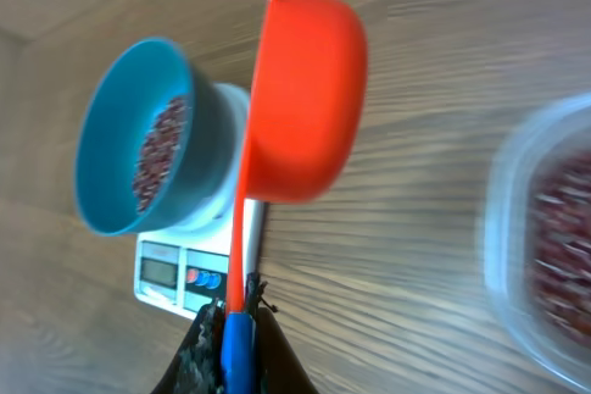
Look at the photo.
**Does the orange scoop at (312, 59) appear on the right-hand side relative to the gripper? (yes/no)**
Yes.

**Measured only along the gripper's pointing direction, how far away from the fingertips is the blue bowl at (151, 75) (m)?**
Approx. 0.311 m.

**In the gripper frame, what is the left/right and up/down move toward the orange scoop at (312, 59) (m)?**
Right 0.017 m, then up 0.057 m.

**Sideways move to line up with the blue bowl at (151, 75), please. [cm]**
Left 9.4 cm.

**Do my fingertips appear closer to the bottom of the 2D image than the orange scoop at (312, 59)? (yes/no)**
Yes.

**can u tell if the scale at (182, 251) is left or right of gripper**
Left.

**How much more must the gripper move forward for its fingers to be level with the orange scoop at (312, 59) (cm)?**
Approx. 3.7 cm.

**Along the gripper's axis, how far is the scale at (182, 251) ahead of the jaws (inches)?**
Approx. 9.5 in.

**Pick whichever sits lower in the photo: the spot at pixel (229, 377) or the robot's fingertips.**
The spot at pixel (229, 377).

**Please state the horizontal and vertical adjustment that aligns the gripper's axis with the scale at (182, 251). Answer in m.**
Left 0.064 m, then down 0.145 m.

